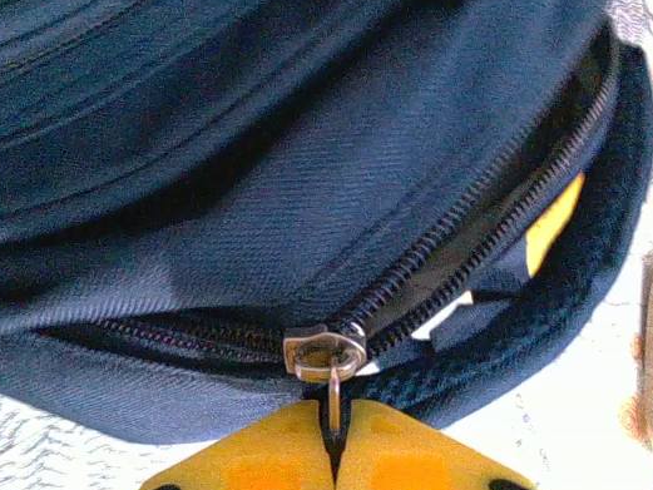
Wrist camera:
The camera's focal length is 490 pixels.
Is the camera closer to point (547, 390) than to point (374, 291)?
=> nope
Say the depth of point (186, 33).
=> 90 millimeters
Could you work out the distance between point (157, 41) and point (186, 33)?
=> 6 millimeters
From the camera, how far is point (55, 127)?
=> 90 millimeters
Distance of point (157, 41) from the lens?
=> 89 millimeters
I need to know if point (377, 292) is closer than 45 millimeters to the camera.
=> nope
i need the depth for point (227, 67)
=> 91 millimeters
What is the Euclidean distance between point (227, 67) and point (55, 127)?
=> 34 millimeters
